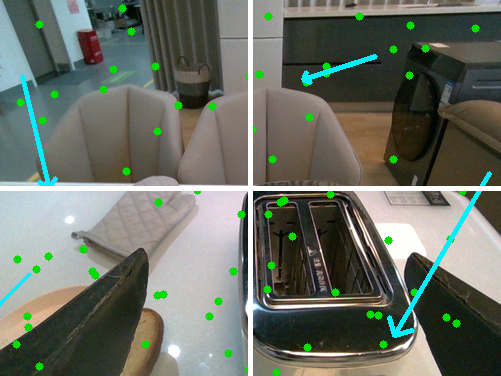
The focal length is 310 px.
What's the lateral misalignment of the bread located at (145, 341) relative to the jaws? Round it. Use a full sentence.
Measured sideways from the fingers, the position of the bread located at (145, 341) is 0.14 m left.
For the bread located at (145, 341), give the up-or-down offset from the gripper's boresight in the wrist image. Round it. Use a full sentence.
The end-effector-frame vertical offset from the gripper line to the bread located at (145, 341) comes out to 0.28 m down.
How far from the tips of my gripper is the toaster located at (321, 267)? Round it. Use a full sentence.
The separation between the fingertips and the toaster located at (321, 267) measures 0.22 m.
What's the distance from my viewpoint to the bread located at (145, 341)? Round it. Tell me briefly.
The depth of the bread located at (145, 341) is 0.38 m.
